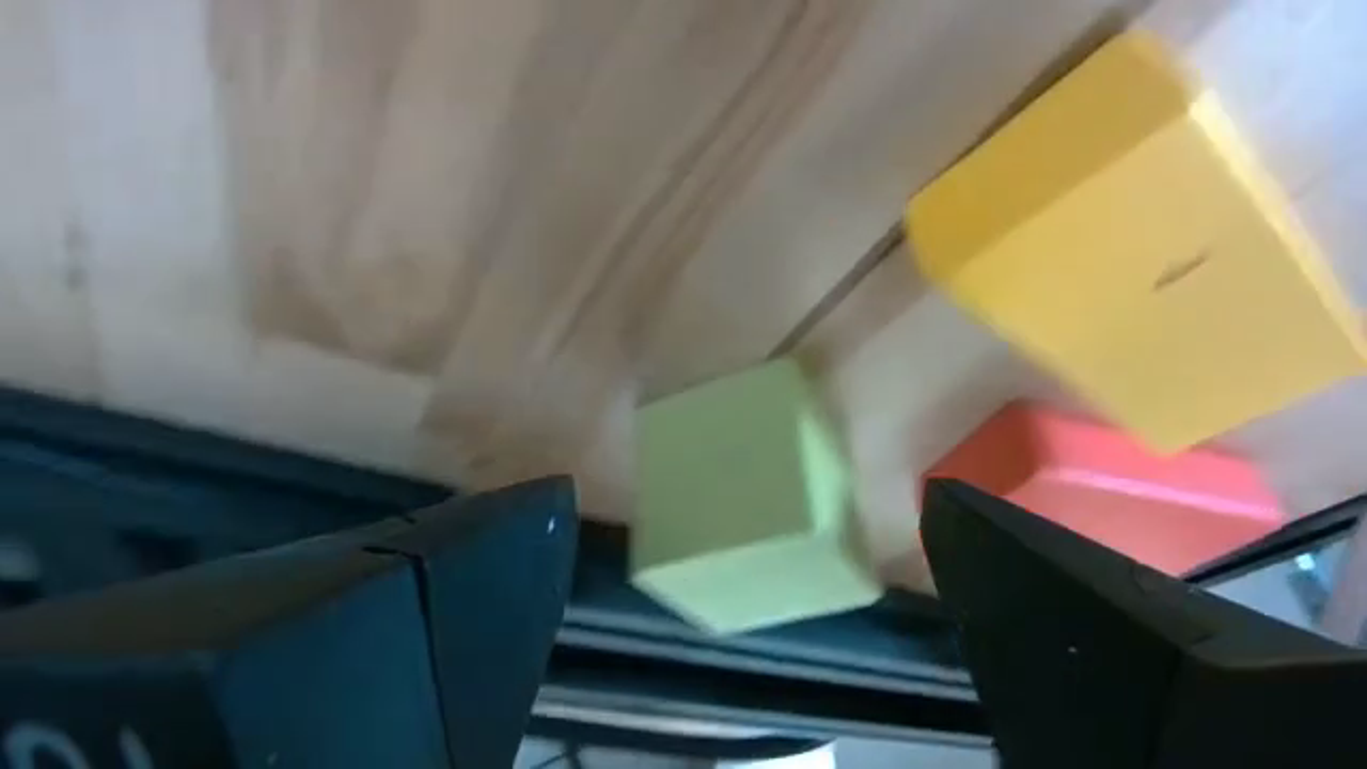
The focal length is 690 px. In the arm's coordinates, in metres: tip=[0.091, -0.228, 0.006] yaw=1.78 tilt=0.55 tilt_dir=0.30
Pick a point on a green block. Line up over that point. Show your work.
Green block: pixel (748, 496)
Going straight down, the gripper lands at: (754, 512)
Offset right in the image ≈ -0.001 m
Offset up in the image ≈ 0.005 m
Image right, in the arm's axes = (cos(yaw), sin(yaw)) = (cos(1.78), sin(1.78)) = (-0.208, 0.978)
Image up, in the arm's axes = (-sin(yaw), cos(yaw)) = (-0.978, -0.208)
Move = offset right × image right + offset up × image up = -0.001 × (-0.208, 0.978) + 0.005 × (-0.978, -0.208) = (-0.005, -0.002) m
New position = tip + move = (0.091, -0.228) + (-0.005, -0.002) = (0.086, -0.230) m
Length of the move = √((-0.005)² + (-0.002)²) = 0.005 m
Lined up before moving (within 0.02 m)? 0.005 < 0.02, so yes
